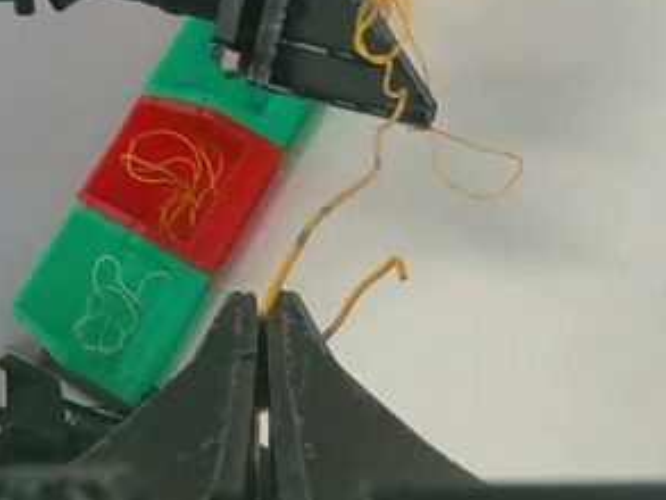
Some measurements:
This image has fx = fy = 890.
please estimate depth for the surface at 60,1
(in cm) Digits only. 42.8
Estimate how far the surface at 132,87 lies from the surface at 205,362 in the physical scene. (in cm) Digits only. 94.2
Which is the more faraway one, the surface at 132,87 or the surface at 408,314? surface at 132,87
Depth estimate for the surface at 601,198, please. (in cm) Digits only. 53.9
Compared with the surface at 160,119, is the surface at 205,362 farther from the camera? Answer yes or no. no
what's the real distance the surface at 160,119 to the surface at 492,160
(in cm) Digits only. 32.9
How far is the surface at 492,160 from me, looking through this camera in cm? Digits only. 61.1
